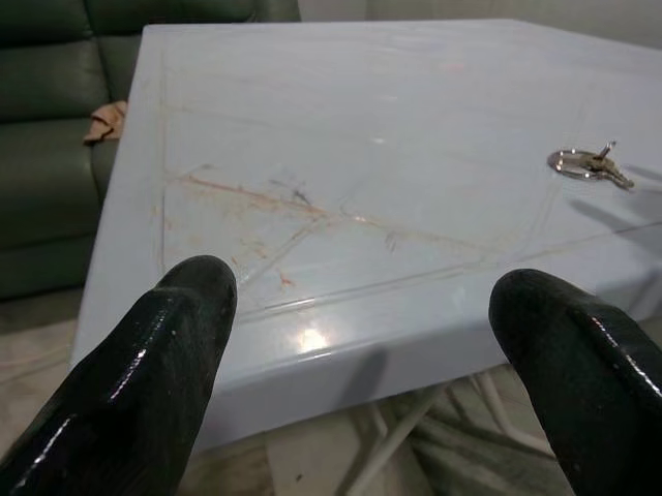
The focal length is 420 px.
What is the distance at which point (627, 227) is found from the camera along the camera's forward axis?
0.796 ft

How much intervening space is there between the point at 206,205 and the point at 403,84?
0.31 meters

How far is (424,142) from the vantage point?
1.109 feet

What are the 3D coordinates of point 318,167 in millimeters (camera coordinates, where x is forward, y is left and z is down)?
(295, 13, -55)

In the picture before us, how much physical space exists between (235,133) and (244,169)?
0.07 meters

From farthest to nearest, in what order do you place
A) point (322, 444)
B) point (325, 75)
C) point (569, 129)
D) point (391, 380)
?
point (322, 444) > point (325, 75) > point (569, 129) > point (391, 380)

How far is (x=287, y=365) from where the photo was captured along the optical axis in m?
0.16

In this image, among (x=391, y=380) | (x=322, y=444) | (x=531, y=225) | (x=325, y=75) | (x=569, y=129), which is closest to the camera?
(x=391, y=380)

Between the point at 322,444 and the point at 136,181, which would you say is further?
the point at 322,444

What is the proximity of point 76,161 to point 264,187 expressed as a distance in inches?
34.46

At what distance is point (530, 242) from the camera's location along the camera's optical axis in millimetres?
229

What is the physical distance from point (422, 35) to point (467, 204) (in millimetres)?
597

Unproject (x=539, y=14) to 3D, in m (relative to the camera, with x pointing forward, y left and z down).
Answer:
(0.962, -0.466, -0.532)

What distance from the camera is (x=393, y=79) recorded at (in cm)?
49.1

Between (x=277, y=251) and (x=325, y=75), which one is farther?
(x=325, y=75)

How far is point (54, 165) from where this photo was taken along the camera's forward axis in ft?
3.04

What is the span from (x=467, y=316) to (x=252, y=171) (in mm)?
176

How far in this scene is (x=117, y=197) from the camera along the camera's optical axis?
25.5 cm

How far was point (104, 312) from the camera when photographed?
17.7 centimetres

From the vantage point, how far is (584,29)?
2.941 ft

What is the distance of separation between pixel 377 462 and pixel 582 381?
75.8 centimetres

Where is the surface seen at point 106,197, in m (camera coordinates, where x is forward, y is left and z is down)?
(0.257, 0.142, -0.030)

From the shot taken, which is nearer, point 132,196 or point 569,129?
point 132,196
